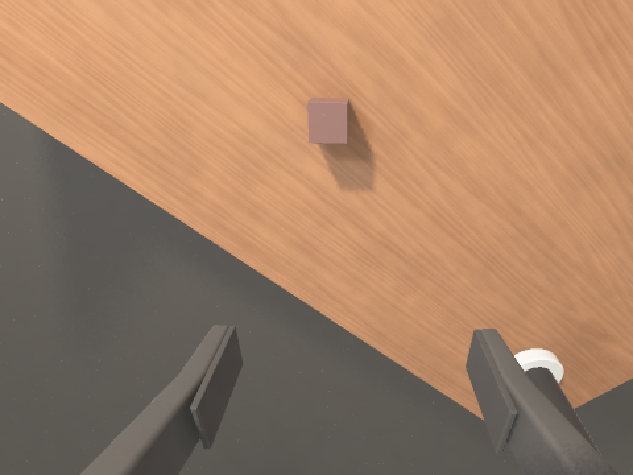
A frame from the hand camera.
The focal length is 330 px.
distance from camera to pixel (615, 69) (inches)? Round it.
About 12in.
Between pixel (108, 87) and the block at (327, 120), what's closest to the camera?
It looks like the block at (327, 120) is nearer.
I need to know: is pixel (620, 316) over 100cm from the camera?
No
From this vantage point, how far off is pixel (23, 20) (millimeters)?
The depth is 373mm.
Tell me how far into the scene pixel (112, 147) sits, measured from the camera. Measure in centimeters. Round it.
Pixel (112, 147) sits about 43cm away.
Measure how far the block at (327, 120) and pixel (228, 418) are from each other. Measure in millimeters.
2368mm or so.
